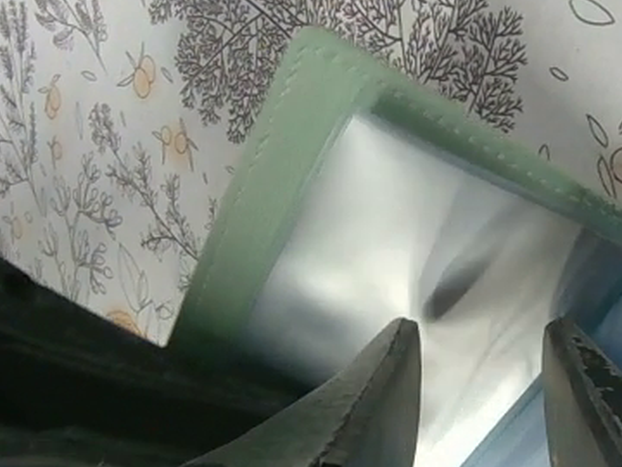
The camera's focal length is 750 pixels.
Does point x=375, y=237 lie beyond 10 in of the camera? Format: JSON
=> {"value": false}
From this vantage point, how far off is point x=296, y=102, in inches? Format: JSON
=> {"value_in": 5.3}
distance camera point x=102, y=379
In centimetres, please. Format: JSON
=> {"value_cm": 16.3}
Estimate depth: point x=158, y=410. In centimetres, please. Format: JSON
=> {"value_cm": 16.5}
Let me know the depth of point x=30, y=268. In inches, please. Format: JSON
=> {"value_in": 13.9}
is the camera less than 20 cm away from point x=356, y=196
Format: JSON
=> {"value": true}
